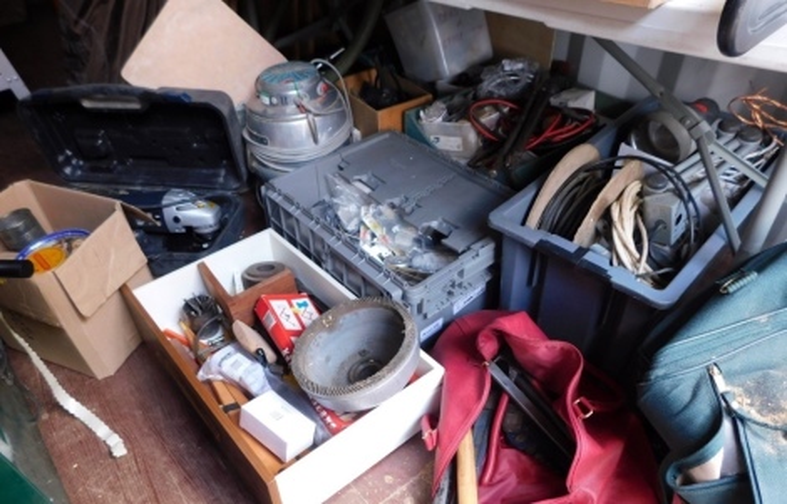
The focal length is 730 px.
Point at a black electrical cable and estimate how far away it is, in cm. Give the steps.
Position in the image: (593, 185)
Endpoints: (548, 203), (689, 190)
Size in pixels = √((689 − 548)² + (203 − 190)²) = 142 px
True size ≈ 28.6 cm
Depth = focal length × true size / size in pixels = 730 × 28.6 / 142 = 147.0 cm
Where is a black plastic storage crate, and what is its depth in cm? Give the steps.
Position in the image: (590, 273)
Endpoints: (503, 283), (720, 257)
Size in pixels = √((720 − 503)² + (283 − 257)²) = 219 px
True size ≈ 43.0 cm
Depth = focal length × true size / size in pixels = 730 × 43.0 / 219 = 143.3 cm
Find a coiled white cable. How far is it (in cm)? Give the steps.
Position in the image: (628, 230)
Endpoints: (627, 186), (635, 273)
Size in pixels = √((635 − 627)² + (273 − 186)²) = 87 px
True size ≈ 16.6 cm
Depth = focal length × true size / size in pixels = 730 × 16.6 / 87 = 139.3 cm
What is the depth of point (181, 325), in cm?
166.5
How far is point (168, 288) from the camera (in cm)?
162.9
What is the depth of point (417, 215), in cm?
165.7
